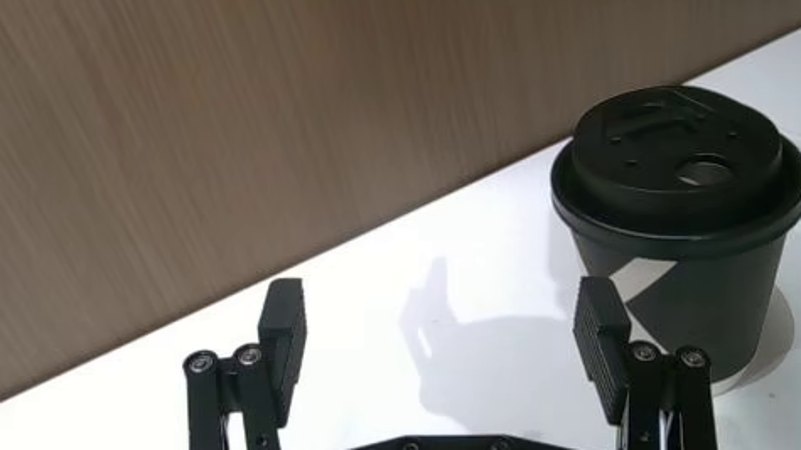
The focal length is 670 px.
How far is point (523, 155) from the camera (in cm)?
46.1
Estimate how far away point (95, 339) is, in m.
0.37
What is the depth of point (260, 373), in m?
0.15
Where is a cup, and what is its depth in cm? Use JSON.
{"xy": [678, 186], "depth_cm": 20.8}
